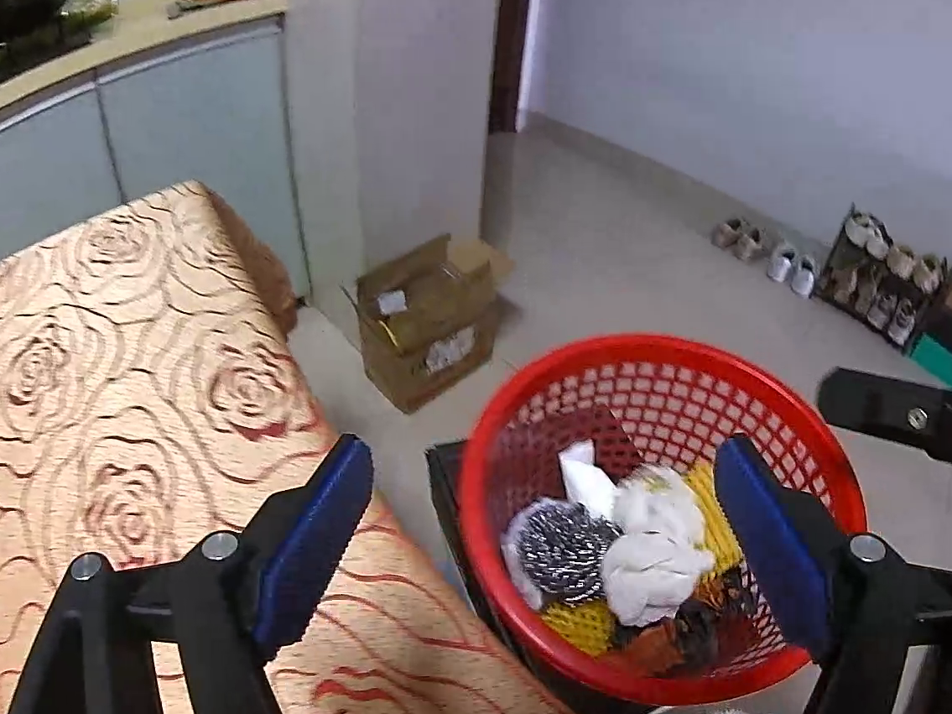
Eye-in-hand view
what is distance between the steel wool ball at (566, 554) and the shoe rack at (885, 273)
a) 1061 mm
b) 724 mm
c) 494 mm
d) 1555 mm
d
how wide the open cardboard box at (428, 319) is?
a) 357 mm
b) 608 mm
a
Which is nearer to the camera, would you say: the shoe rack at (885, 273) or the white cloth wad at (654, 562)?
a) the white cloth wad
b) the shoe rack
a
